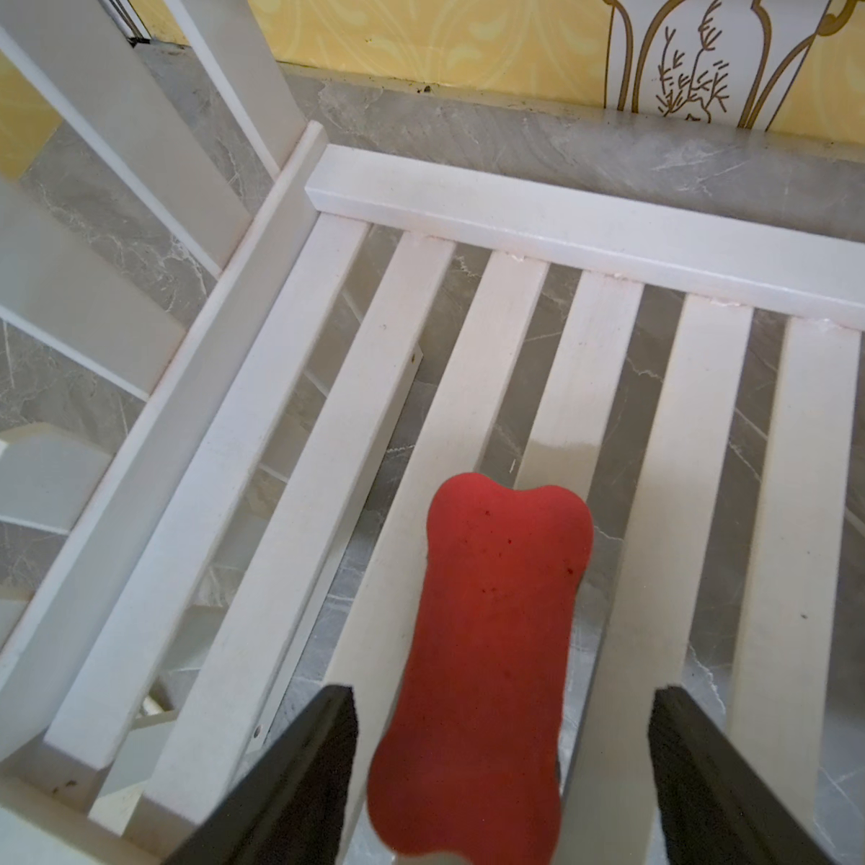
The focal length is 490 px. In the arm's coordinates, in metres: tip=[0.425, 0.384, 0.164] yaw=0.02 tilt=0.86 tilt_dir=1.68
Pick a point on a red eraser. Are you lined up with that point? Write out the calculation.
Red eraser: at (461, 776)
Going straight down, the gripper lands at: (497, 712)
Offset right in the image ≈ -0.007 m
Offset up in the image ≈ -0.011 m
Image right, in the arm's axes = (cos(yaw), sin(yaw)) = (cos(0.02), sin(0.02)) = (1.000, 0.020)
Image up, in the arm's axes = (-sin(yaw), cos(yaw)) = (-0.020, 1.000)
Move = offset right × image right + offset up × image up = -0.007 × (1.000, 0.020) + (-0.011) × (-0.020, 1.000) = (-0.007, -0.011) m
New position = tip + move = (0.425, 0.384) + (-0.007, -0.011) = (0.418, 0.373) m
Distance to move = √((-0.007)² + (-0.011)²) = 0.013 m
Lined up (within 0.02 m)? 0.013 < 0.02, so yes
